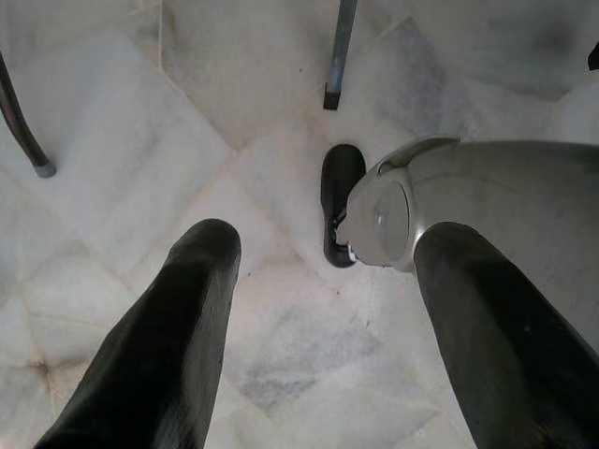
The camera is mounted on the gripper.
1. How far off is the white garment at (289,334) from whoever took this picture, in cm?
no white garment in this image
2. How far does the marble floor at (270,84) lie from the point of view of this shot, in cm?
56.7
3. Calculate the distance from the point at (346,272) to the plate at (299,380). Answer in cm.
no plate in this image
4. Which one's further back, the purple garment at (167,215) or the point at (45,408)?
purple garment not found
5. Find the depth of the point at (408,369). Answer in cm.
65.4
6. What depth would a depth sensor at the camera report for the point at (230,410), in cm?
67.0
